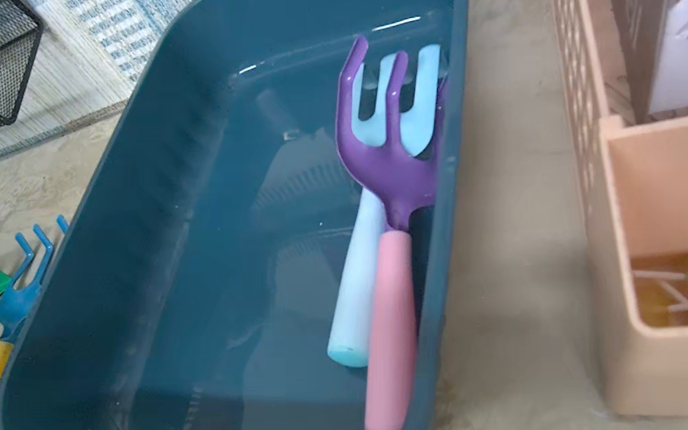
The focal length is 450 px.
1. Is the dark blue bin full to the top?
No, it's mostly empty.
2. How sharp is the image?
Slightly soft, but clear enough
3. Can you tell how far pixel (251, 358) is from the camera? Roughly is fine. Use a full sentence.
In this image, the depth of pixel (251, 358) is roughly 11in.
4. Guess how far the light blue rake at (357, 283) is from the lens. Roughly is fine. Use a full sentence.
The distance from the camera to the light blue rake at (357, 283) is 10in.
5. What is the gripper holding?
No gripper is visible, and nothing appears to be held.
6. which one closer to camera, pixel (287, 329) or pixel (685, 164)? Use a full sentence.
Comparing pixel (287, 329) with pixel (685, 164), the nearer to the camera is pixel (685, 164).
